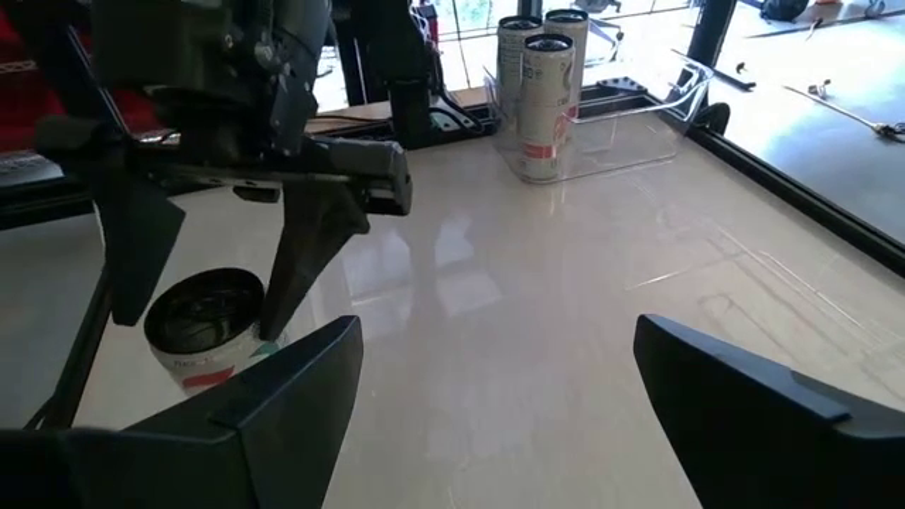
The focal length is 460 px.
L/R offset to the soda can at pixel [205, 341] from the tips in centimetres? 13 centimeters to the left
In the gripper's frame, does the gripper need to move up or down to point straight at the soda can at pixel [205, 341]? Down
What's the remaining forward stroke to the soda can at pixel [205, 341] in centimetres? About 8 centimeters
